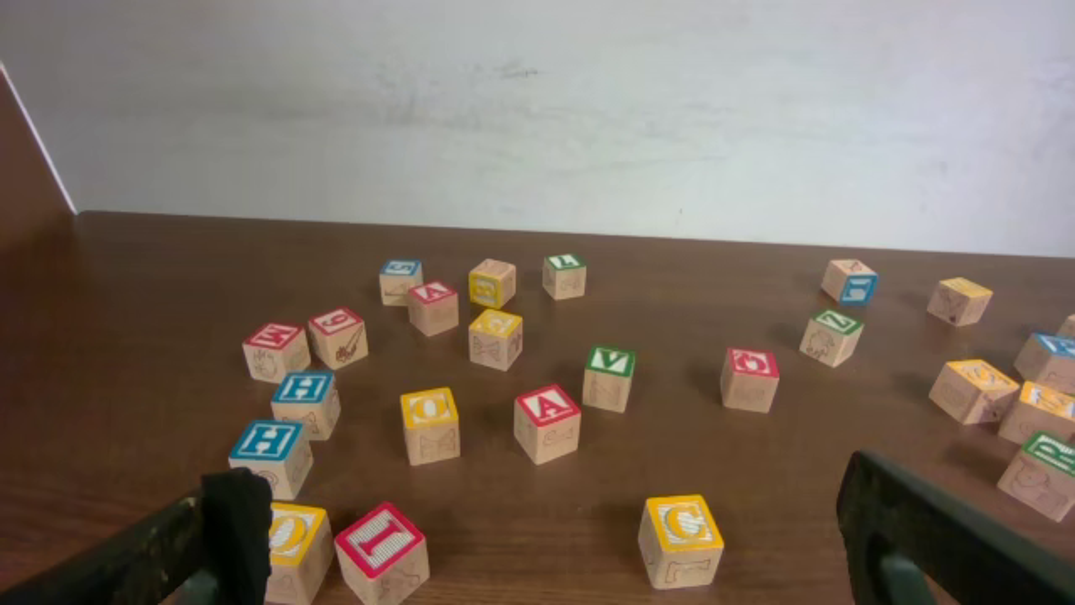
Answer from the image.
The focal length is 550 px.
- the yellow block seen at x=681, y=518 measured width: 2.9 cm
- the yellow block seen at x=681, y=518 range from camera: 26.1 cm
